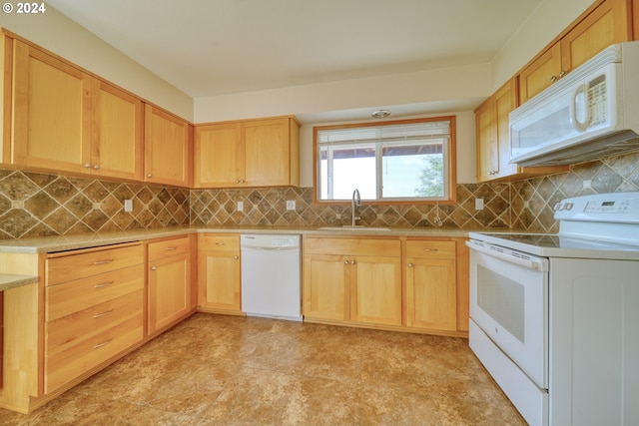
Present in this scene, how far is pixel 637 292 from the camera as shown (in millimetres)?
959

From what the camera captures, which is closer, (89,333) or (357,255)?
(89,333)

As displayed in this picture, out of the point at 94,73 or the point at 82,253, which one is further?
the point at 94,73

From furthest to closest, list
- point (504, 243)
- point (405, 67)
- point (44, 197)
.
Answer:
point (405, 67), point (44, 197), point (504, 243)

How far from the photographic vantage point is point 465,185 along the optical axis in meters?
2.44

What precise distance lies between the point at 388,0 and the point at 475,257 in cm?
179

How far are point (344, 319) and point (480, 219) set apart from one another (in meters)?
1.66

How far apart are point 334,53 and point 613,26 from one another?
1558 mm

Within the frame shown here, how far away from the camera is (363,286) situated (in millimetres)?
2127

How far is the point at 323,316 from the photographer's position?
7.23 ft

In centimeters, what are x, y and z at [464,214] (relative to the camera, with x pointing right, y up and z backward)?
(147, -2, -243)

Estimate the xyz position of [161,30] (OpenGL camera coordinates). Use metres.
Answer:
(-1.13, 1.30, -1.71)

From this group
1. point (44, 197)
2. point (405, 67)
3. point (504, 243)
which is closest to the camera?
point (504, 243)

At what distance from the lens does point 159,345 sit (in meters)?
1.87

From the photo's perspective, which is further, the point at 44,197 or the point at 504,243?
the point at 44,197

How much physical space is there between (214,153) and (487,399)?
9.95 ft

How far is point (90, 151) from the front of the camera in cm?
170

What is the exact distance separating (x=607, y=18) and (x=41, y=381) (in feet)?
11.0

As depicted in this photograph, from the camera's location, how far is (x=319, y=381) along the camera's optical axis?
1.48 m

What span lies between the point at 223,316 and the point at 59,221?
4.95 ft

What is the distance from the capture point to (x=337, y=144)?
2.75m

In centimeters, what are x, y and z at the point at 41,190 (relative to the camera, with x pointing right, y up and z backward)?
(-195, 16, -168)

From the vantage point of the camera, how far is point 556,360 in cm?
104
